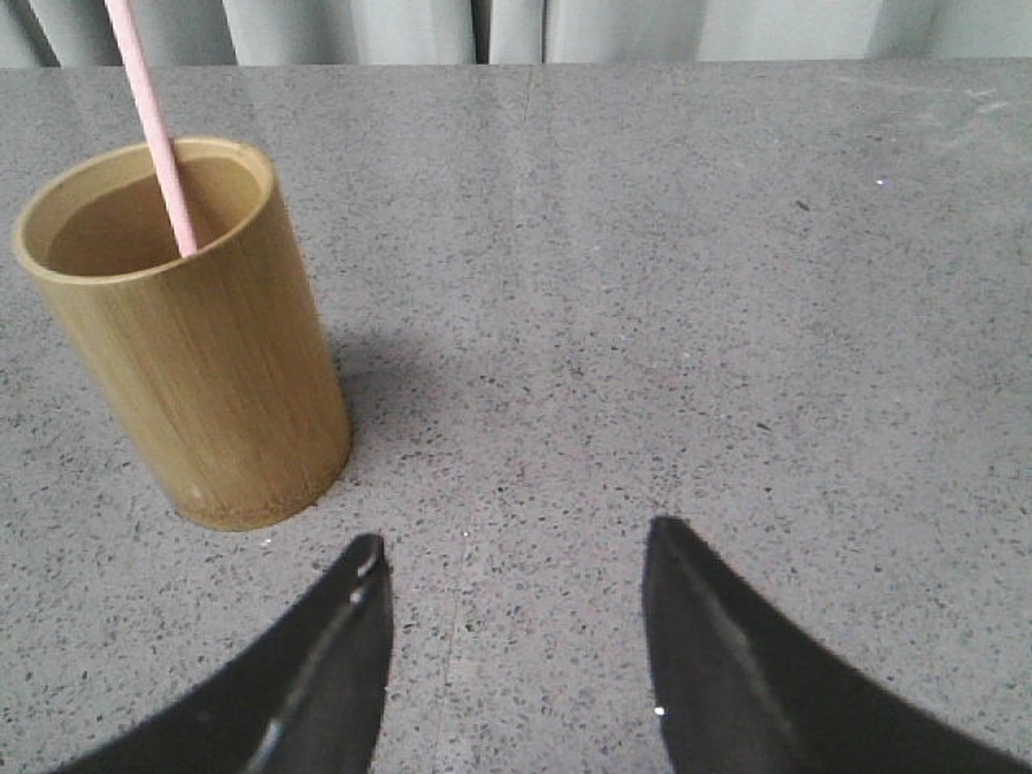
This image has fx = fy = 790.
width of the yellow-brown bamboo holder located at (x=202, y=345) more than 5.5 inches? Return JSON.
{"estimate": false}
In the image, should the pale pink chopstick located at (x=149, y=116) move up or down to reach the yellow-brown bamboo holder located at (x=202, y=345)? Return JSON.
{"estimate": "down"}
